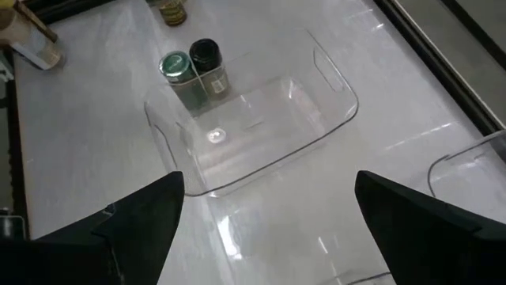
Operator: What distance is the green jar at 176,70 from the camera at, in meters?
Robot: approx. 0.360 m
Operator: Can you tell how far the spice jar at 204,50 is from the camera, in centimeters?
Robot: approx. 37.1 cm
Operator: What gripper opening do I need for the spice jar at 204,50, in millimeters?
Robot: approx. 35 mm
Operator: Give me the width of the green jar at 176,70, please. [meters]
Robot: approx. 0.038 m
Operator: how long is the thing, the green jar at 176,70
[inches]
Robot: approx. 4.1 in
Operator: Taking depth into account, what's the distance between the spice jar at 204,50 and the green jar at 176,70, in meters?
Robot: approx. 0.050 m
